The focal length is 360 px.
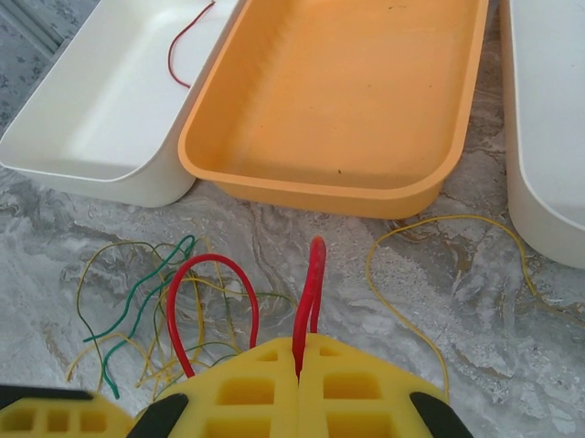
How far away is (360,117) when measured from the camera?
0.37 metres

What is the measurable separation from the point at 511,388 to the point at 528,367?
1.8 centimetres

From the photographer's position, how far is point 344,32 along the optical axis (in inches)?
16.97

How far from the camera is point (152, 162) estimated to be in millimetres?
331

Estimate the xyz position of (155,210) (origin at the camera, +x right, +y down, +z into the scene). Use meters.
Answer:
(-0.157, -0.010, 0.405)

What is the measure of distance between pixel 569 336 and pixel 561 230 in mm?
83

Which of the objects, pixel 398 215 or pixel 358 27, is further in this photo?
pixel 358 27

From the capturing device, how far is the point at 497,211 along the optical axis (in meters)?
0.29

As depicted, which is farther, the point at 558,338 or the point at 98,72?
the point at 98,72

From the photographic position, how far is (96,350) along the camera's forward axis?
0.35 meters

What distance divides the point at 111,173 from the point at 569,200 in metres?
0.48

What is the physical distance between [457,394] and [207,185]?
0.30m

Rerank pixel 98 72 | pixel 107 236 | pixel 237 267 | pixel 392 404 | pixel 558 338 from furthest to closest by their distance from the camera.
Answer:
pixel 98 72
pixel 107 236
pixel 237 267
pixel 558 338
pixel 392 404

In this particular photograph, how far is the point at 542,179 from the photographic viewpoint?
283 mm

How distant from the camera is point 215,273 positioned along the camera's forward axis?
345mm

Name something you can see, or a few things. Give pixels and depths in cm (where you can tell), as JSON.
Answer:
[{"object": "orange tray", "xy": [347, 91], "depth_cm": 38.7}, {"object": "red cable", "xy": [313, 275]}]

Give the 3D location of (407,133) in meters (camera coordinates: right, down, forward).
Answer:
(0.109, -0.082, 0.341)

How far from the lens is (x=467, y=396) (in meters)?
0.24
